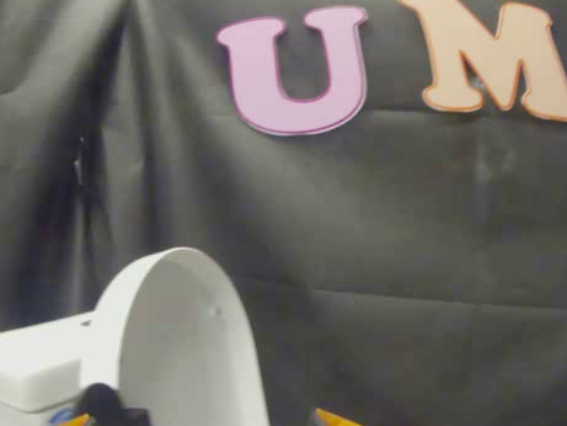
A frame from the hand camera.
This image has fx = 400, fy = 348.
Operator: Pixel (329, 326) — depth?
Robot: 752 millimetres.
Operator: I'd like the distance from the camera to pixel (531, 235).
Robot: 671 millimetres.
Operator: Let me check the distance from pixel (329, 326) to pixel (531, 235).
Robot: 454 millimetres.
